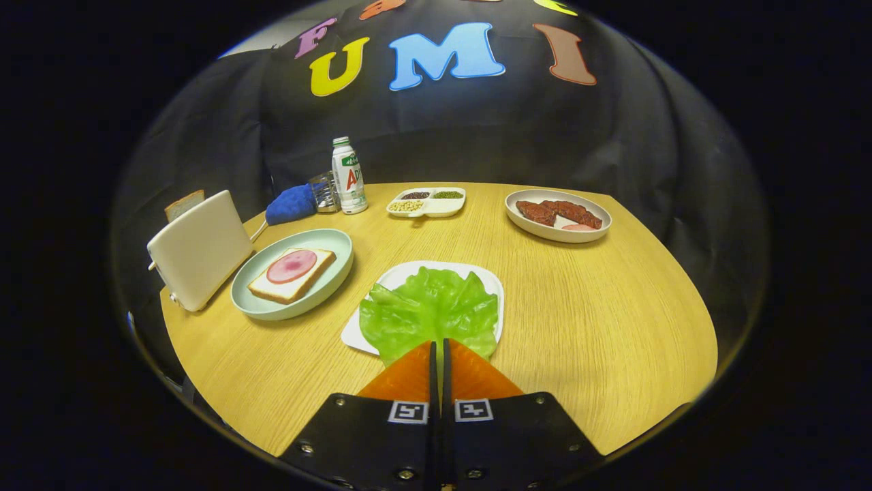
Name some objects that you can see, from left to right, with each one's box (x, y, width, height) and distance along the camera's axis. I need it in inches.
1. light green round plate: [231, 228, 122, 93], 13.3 in
2. bread slice: [248, 248, 88, 56], 8.7 in
3. blue cloth: [266, 184, 50, 42], 19.1 in
4. pink ham slice: [267, 250, 50, 34], 10.5 in
5. clear glass cup: [309, 171, 32, 42], 19.1 in
6. white bottle: [332, 136, 36, 78], 16.7 in
7. white divided plate: [341, 261, 164, 94], 7.3 in
8. white divided plate: [386, 187, 80, 31], 17.8 in
9. white divided plate: [505, 190, 107, 53], 11.8 in
10. brown cooked meat: [516, 200, 41, 26], 14.3 in
11. brown cooked meat: [557, 200, 30, 23], 14.3 in

